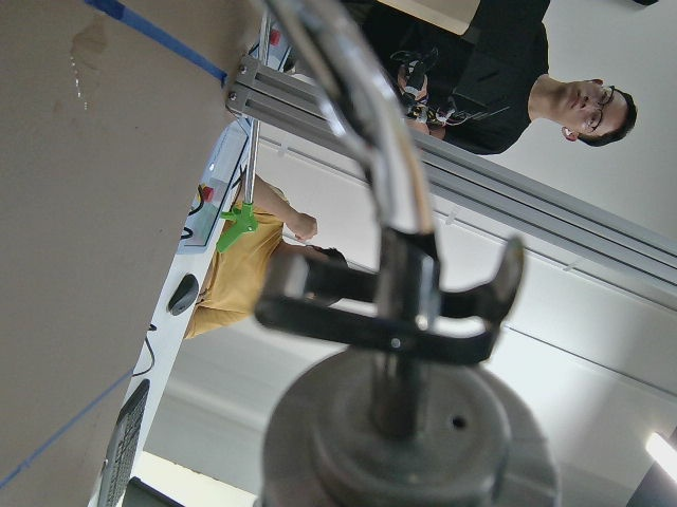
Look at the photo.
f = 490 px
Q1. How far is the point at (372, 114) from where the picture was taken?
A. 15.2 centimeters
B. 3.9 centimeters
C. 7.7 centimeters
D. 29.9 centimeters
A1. A

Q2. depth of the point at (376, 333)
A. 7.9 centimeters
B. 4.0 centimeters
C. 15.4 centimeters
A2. C

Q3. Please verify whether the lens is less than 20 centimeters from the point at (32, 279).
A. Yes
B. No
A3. B

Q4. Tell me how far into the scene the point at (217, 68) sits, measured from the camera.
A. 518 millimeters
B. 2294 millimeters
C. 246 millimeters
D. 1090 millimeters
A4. A

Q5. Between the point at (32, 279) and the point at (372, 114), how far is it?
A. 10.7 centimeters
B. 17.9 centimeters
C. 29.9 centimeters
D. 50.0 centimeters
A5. C

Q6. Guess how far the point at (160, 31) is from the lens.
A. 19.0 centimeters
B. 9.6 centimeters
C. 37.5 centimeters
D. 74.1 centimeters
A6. C

